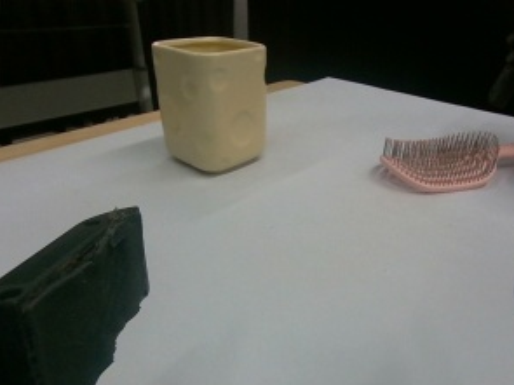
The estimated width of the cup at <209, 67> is 98 millimeters.
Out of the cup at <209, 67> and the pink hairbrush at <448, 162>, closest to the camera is the cup.
